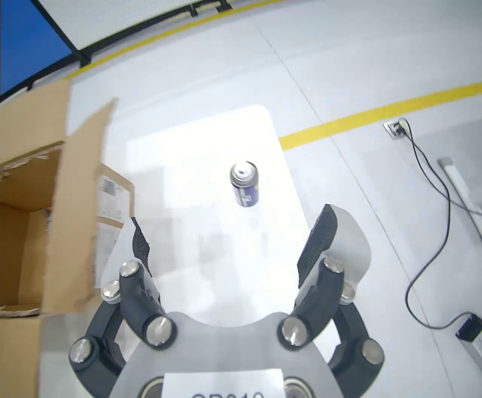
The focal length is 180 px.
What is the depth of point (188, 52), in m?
1.449
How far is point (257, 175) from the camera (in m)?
0.267
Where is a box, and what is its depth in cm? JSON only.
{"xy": [33, 210], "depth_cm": 41.6}
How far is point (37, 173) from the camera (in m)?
0.294
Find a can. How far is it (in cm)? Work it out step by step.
Position in the image: (244, 186)
Edge pixels: (231, 184), (258, 184)
Size in the image = 258 - 231 = 27 px
Physical size ≈ 4.0 cm
Distance from the camera = focal length × physical size / size in the image = 180 × 4.0 / 27 = 26.7 cm
